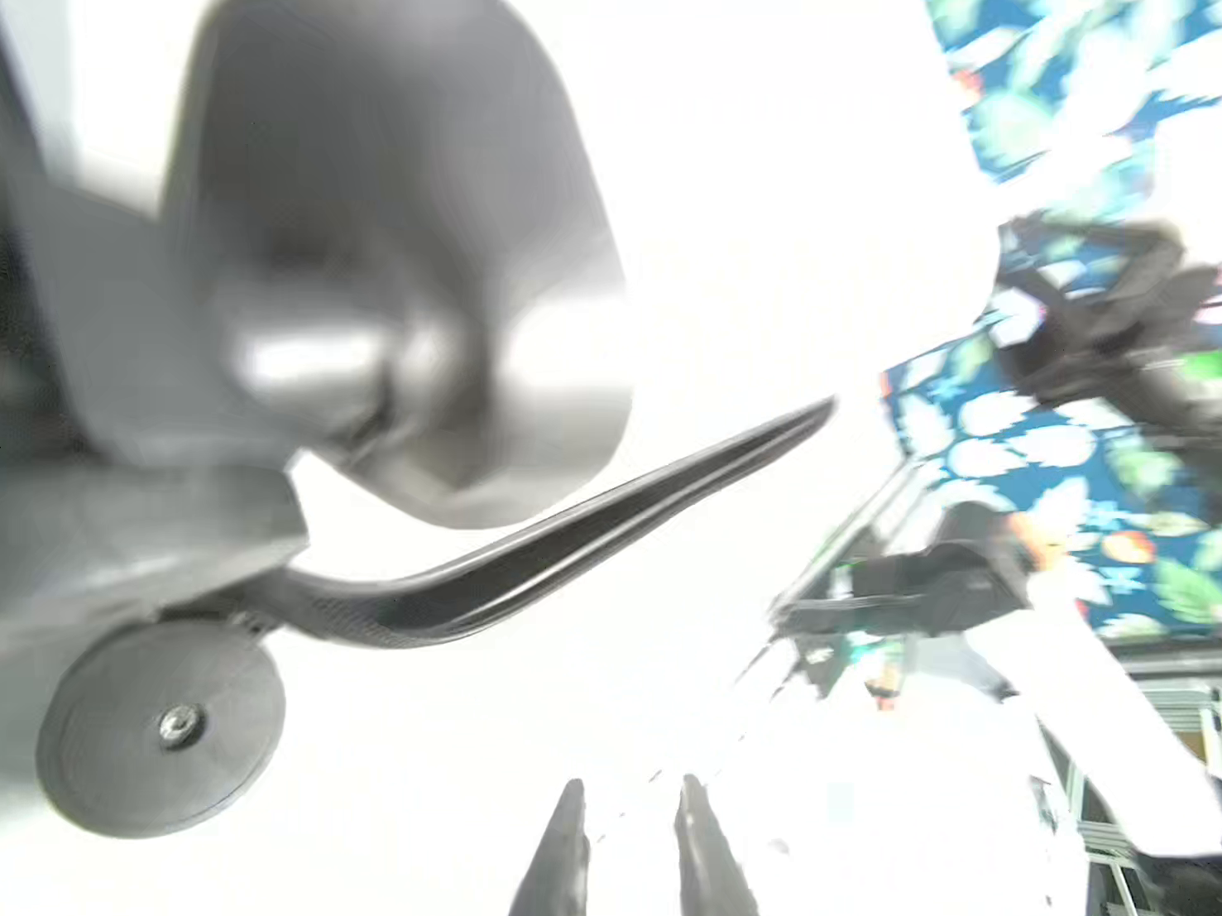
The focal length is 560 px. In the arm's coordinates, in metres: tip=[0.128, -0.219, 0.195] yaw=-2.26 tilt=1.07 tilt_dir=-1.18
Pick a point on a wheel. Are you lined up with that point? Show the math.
Wheel: pixel (161, 726)
Going straight down, the gripper lands at: (332, 781)
Error right in the picture ≈ -0.057 m
Error up in the picture ≈ 0.018 m
Picture right, in the arm's axes = (cos(yaw), sin(yaw)) = (cos(-2.26), sin(-2.26)) = (-0.636, -0.772)
Picture up, in the arm's axes = (-sin(yaw), cos(yaw)) = (0.772, -0.636)
Move = error right × picture right + error up × picture up = -0.057 × (-0.636, -0.772) + 0.018 × (0.772, -0.636) = (0.050, 0.033) m
New position = tip + move = (0.128, -0.219) + (0.050, 0.033) = (0.178, -0.186) m
Length of the move = √(0.050² + 0.033²) = 0.060 m
Lined up (within 0.02 m)? 0.060 ≥ 0.02, so no
